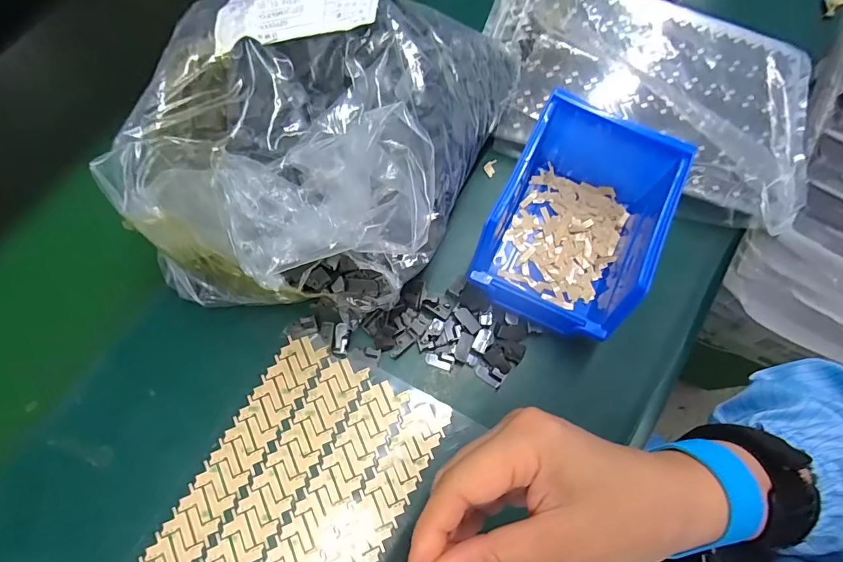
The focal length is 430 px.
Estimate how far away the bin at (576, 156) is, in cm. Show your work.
Opposite edges: (627, 121), (541, 326)
Real span ≈ 16.1 cm
Span in the image = √((627 − 541)² + (326 − 121)²) = 222 px
Distance from the camera = focal length × real span ÷ span in the image = 430 × 16.1 ÷ 222 = 31.2 cm
